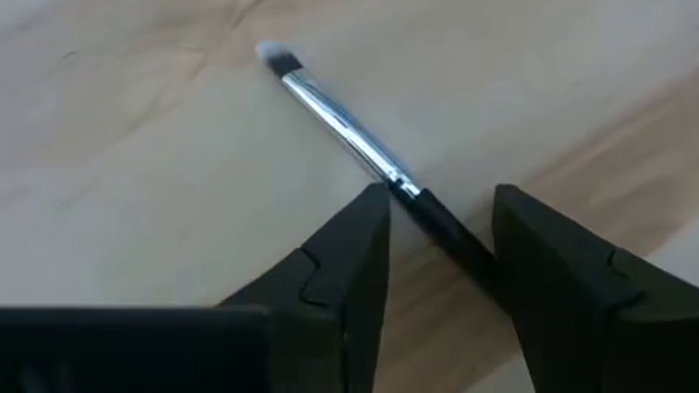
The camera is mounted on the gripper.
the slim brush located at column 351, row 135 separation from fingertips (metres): 0.027
